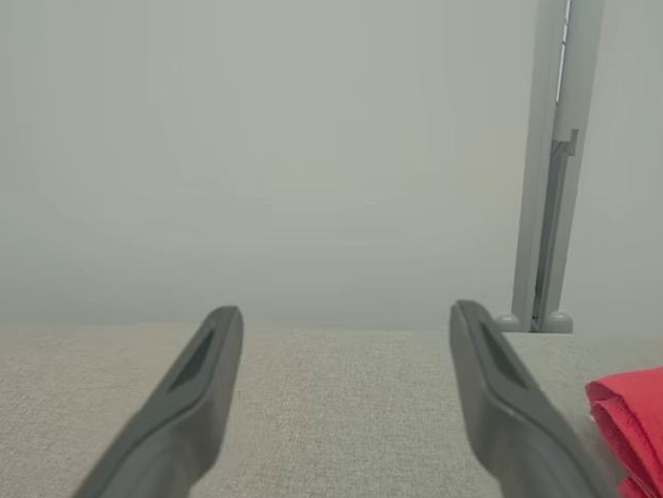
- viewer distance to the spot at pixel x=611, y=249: 68.4 cm
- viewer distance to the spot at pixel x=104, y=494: 6.7 cm
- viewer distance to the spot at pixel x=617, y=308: 70.8 cm
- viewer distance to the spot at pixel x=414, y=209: 69.7 cm
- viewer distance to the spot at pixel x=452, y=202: 68.8 cm
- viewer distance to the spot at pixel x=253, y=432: 32.8 cm
